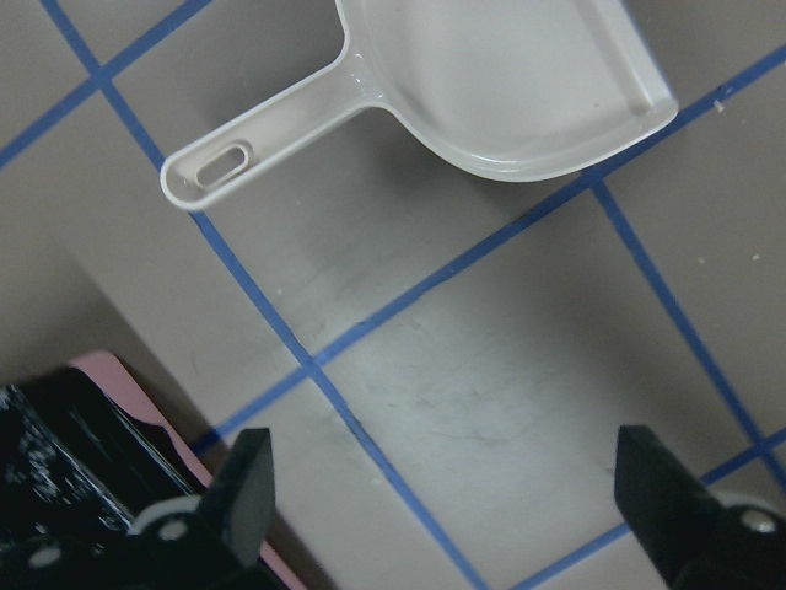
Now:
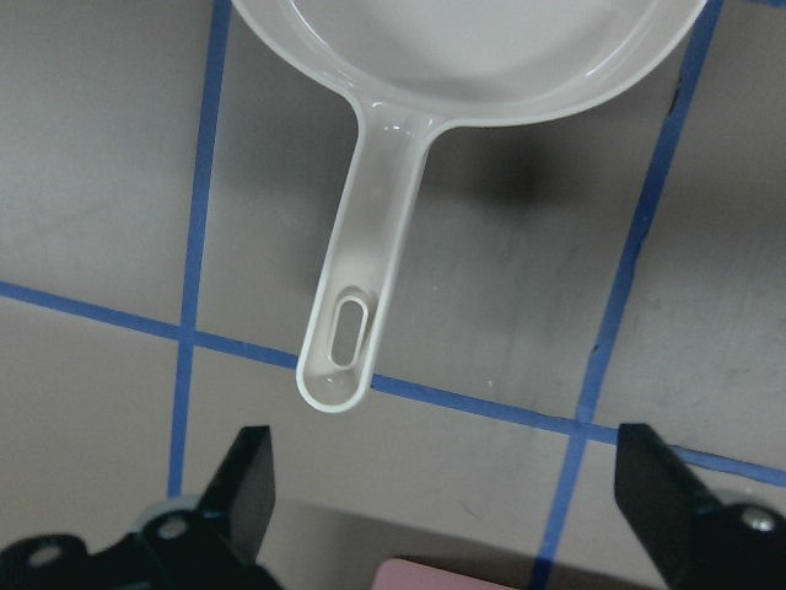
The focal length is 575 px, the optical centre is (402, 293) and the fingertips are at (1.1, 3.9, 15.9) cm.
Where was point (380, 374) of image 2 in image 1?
[212, 222]
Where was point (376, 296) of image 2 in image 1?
[259, 163]
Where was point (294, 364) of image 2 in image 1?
[159, 165]
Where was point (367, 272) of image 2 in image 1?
[265, 144]
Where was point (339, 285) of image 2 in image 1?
[240, 135]
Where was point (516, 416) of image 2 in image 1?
[278, 325]
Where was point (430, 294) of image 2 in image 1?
[291, 204]
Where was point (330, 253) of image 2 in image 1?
[251, 113]
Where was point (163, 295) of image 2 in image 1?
[112, 37]
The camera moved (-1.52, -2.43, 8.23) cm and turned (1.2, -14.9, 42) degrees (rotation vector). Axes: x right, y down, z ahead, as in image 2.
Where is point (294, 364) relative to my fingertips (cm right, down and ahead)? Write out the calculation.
In image 1: (159, 165)
Lens distortion: small
Without the rotation = (159, 165) rotated by (-1.2, 14.9, -42) degrees = (293, 316)
Parallax in y = 316 - 364 = -48 px
Pixels from centre = 316 - 293 = 23 px
Depth = (focal length * move down - pixels from centre * move ahead) / parallax = (575 * (-2.43) - 23 * 8.23) / (-48) = (-1397.25 - 189.29) / (-48) = -1586.54 / (-48) = 33.1 cm
Right of the camera = (x - centre x) * depth / focal length = (294 - 402) * 33.1 / 575 = -6.2 cm
Down from the camera = (y - centre y) * depth / focal length = (364 - 293) * 33.1 / 575 = 4.1 cm
From the fingertips = (right, down, depth) - fingertips = (-6.2, 4.1, 33.1) - (1.1, 3.9, 15.9) = (-7.3, 0.2, 17.2) cm
If I closed now, would that point be between the fingertips? no
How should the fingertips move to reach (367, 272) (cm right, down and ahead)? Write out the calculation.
In image 1: (265, 144)
Lens distortion: small
Without the rotation = (265, 144) rotated by (-1.2, 14.9, -42) degrees = (348, 235)
Parallax in y = 235 - 272 = -37 px
Pixels from centre = 235 - 293 = -58 px
Depth = (focal length * move down - pixels from centre * move ahead) / parallax = (575 * (-2.43) - (-58) * 8.23) / (-37) = (-1397.25 - (-477.34)) / (-37) = -919.91 / (-37) = 24.9 cm
Right of the camera = (x - centre x) * depth / focal length = (367 - 402) * 24.9 / 575 = -1.5 cm
Down from the camera = (y - centre y) * depth / focal length = (272 - 293) * 24.9 / 575 = -0.9 cm
From the fingertips = (right, down, depth) - fingertips = (-1.5, -0.9, 24.9) - (1.1, 3.9, 15.9) = (-2.6, -4.8, 9.0) cm
If I closed now, would that point be between the fingertips? no
